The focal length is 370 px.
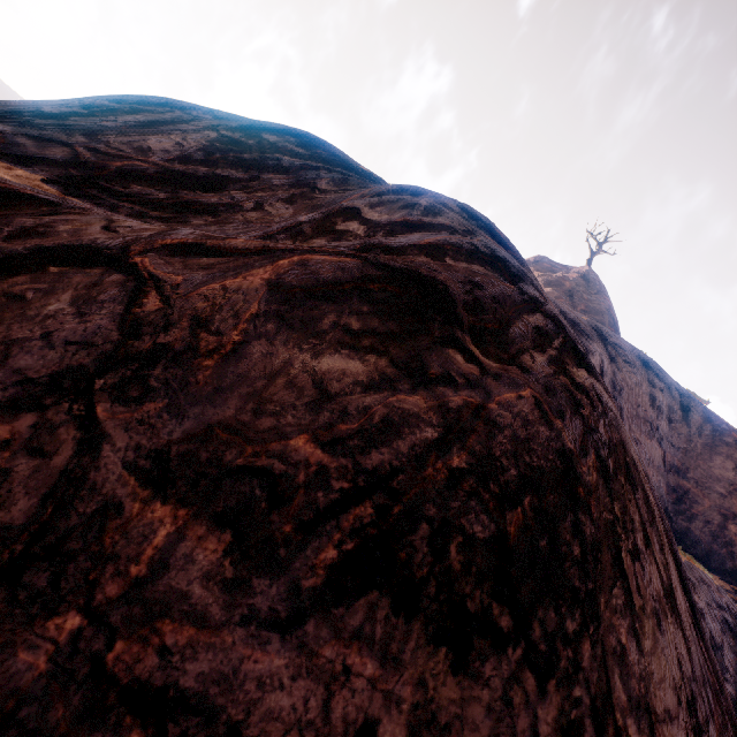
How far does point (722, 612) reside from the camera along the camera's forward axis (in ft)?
28.2

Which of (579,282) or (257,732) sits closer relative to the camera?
(257,732)

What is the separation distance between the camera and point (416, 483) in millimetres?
793

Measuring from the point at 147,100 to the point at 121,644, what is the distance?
6473mm

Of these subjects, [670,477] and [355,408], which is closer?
[355,408]

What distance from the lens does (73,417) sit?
728 mm

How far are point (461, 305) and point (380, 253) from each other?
366 mm

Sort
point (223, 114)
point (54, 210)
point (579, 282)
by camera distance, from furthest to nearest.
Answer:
point (579, 282)
point (223, 114)
point (54, 210)

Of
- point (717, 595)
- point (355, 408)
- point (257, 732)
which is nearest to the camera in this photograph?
point (257, 732)

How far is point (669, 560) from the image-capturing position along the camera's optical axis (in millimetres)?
1272

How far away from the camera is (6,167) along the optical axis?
241cm

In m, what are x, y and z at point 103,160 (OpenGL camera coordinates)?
(-2.20, 1.72, -3.05)

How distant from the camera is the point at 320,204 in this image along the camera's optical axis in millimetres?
3154

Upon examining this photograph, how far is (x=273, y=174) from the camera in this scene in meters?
3.68

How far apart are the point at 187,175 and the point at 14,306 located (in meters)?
3.00

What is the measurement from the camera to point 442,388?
0.96m

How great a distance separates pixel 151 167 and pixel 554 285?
24.3 m

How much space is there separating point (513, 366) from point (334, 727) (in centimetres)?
93

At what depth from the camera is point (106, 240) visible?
3.48ft

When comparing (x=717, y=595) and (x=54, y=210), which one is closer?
(x=54, y=210)

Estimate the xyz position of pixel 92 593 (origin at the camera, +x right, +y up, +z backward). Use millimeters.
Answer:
(-426, -348, -569)

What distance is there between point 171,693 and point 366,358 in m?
0.71

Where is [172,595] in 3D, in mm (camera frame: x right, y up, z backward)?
(-312, -361, -585)
